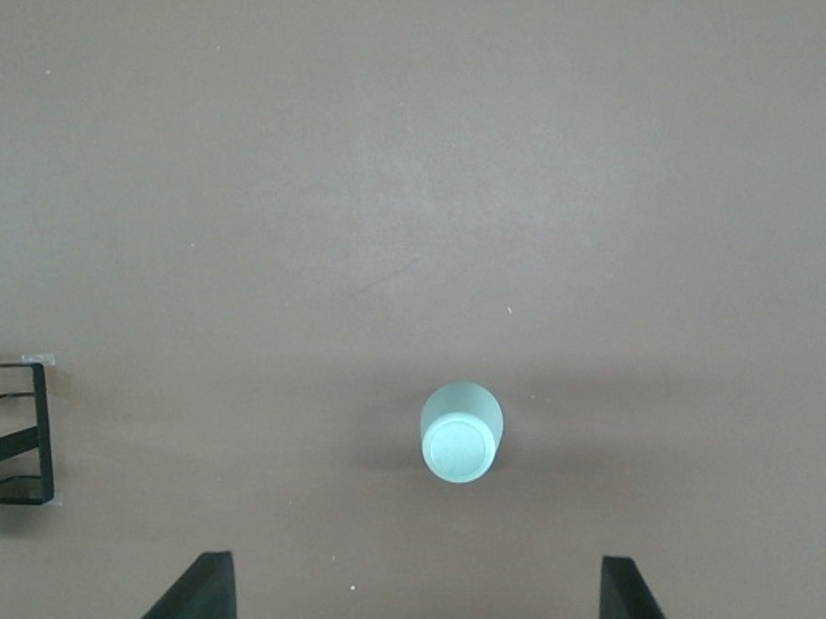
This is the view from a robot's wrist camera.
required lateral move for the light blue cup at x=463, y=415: Right.
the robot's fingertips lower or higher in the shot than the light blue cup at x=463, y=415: Lower.
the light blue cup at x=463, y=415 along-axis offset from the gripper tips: 12 in.
